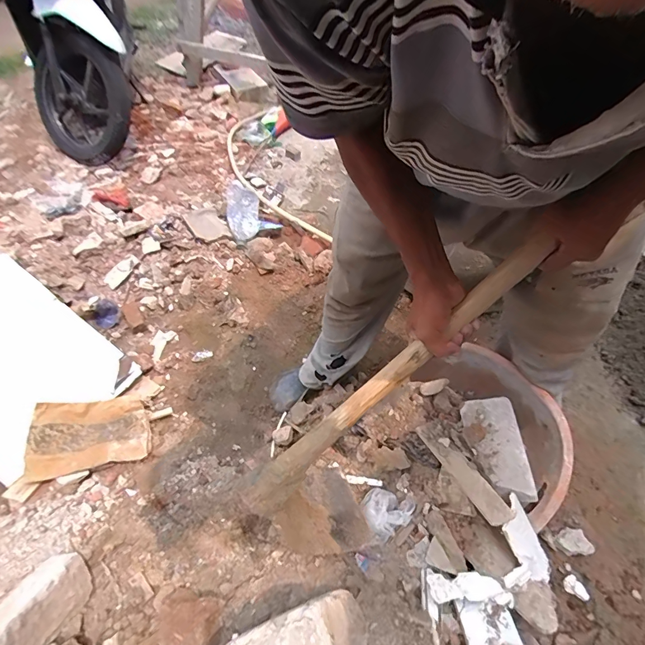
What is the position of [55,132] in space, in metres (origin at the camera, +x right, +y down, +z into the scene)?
(-1.141, -0.812, 1.620)

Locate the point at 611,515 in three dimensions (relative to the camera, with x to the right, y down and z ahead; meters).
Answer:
(0.628, 0.419, 0.826)

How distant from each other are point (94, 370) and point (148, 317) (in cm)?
21.1

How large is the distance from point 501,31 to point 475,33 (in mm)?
39

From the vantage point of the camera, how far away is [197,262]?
4.034 ft

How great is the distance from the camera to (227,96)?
79.42 inches

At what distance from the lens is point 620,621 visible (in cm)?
71.1

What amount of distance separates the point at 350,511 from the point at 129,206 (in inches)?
49.10

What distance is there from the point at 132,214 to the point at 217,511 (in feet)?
3.27

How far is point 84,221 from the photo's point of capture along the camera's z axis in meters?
1.23

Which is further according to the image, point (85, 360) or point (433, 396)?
point (85, 360)

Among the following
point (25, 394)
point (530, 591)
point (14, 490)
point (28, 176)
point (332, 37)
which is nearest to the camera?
point (332, 37)

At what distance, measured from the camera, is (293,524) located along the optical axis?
1.864ft

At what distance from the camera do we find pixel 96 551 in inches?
27.15

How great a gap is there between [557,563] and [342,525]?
1.553 ft

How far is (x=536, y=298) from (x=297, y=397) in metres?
0.61

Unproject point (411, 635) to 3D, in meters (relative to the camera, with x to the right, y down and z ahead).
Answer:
(0.138, 0.485, 0.588)

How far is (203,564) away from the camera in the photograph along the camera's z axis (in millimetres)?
753

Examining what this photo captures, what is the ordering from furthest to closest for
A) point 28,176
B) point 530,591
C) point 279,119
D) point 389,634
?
point 279,119
point 28,176
point 530,591
point 389,634

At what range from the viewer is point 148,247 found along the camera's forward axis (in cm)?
122.4

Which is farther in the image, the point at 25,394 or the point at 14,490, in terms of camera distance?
the point at 25,394

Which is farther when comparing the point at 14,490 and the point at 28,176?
the point at 28,176

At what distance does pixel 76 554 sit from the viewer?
651 mm
